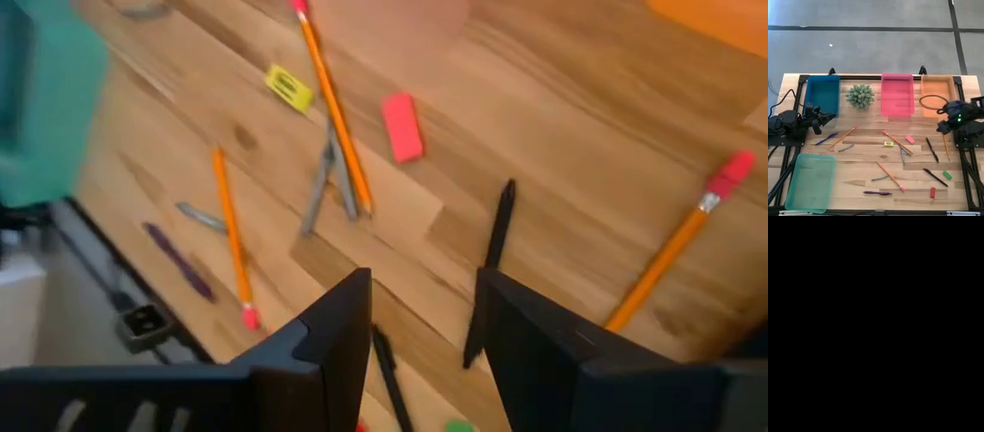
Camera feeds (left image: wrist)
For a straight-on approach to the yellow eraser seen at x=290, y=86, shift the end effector 0.10 metres left and 0.04 metres up.
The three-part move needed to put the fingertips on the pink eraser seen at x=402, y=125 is 0.00 metres left, 0.02 metres up and 0.20 metres forward.
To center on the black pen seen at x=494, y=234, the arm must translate right.
